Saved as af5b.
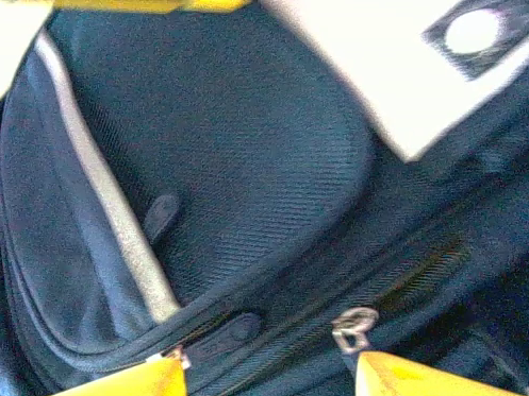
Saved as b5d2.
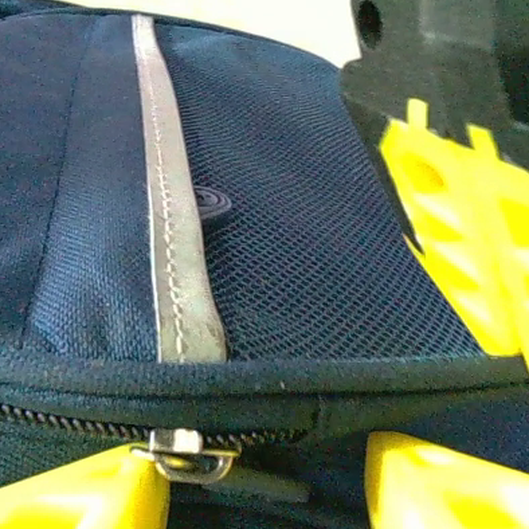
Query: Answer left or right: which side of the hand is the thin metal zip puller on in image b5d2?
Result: left
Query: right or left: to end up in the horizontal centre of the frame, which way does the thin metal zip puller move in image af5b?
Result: left
